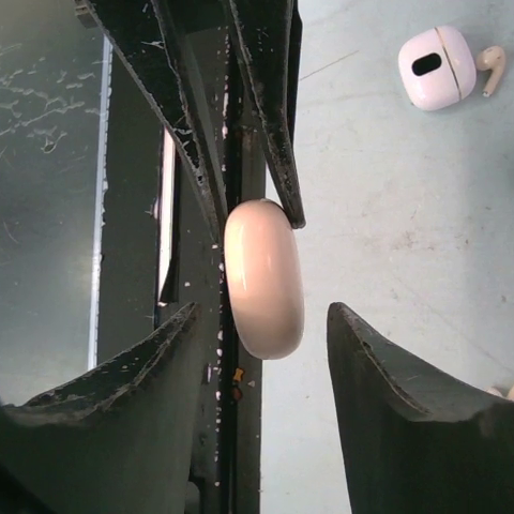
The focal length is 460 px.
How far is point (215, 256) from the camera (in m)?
0.37
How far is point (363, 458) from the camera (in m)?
0.09
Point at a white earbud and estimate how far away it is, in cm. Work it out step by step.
Pixel: (490, 58)
Opposite edges: (487, 48), (497, 85)
Size in pixels = sqrt((497 - 487)^2 + (85 - 48)^2) = 38 px
True size: about 2.4 cm
Depth = focal length * true size / size in pixels = 460 * 2.4 / 38 = 29.1 cm
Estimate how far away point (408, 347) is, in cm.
31.5
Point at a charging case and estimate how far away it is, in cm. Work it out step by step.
Pixel: (437, 69)
Opposite edges: (423, 33), (451, 104)
Size in pixels = sqrt((451 - 423)^2 + (104 - 33)^2) = 76 px
True size: about 5.2 cm
Depth = focal length * true size / size in pixels = 460 * 5.2 / 76 = 31.5 cm
